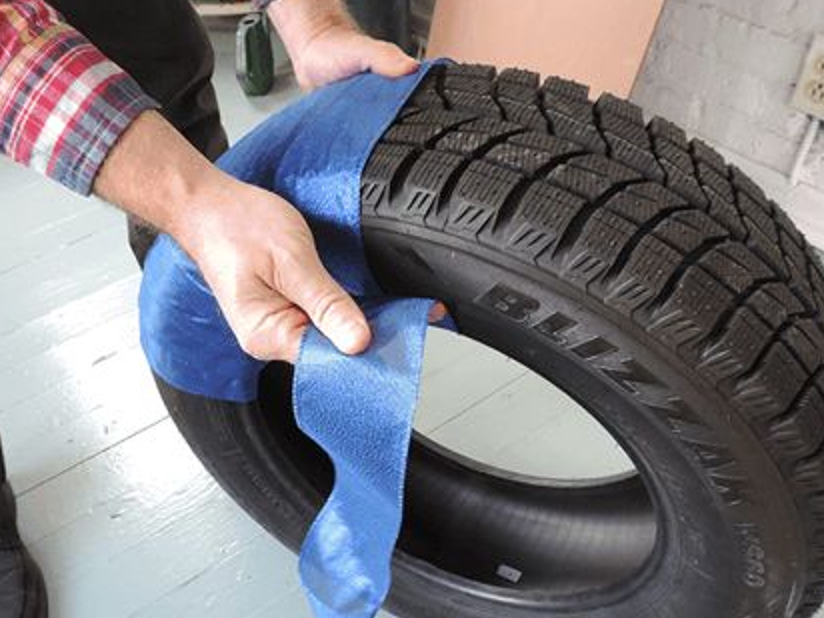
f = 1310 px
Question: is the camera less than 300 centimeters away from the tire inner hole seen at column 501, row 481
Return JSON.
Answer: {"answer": true}

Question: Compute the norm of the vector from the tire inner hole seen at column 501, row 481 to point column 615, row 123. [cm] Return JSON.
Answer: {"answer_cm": 42.7}

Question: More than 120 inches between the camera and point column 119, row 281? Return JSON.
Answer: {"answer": false}

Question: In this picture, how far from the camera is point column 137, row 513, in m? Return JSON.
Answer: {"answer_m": 1.464}

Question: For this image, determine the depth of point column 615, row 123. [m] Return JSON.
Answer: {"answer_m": 1.003}

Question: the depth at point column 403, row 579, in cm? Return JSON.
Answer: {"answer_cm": 123.8}

